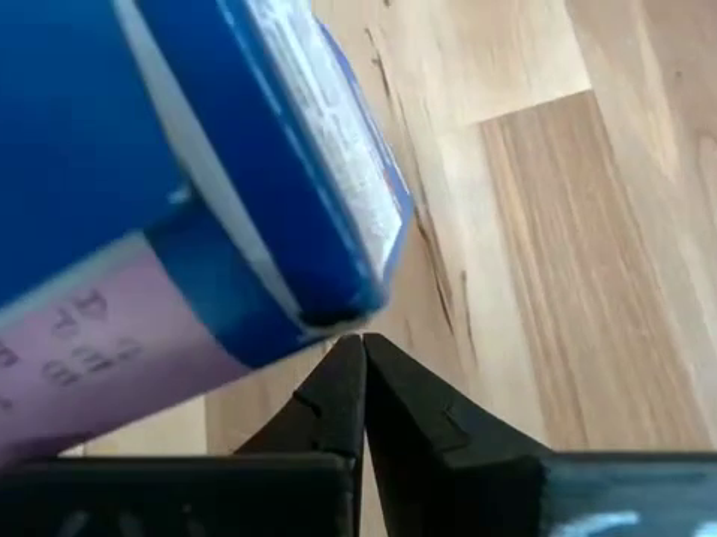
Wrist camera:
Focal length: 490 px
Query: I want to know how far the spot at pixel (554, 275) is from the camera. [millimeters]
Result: 130mm.
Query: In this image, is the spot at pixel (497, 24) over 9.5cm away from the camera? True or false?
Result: True.
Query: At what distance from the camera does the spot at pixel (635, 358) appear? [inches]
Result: 4.7in.
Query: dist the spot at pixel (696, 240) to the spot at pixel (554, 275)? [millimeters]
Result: 32mm.
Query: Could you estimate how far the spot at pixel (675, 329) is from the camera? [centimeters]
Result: 11.9cm.
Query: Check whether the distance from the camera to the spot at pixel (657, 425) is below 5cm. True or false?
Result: False.
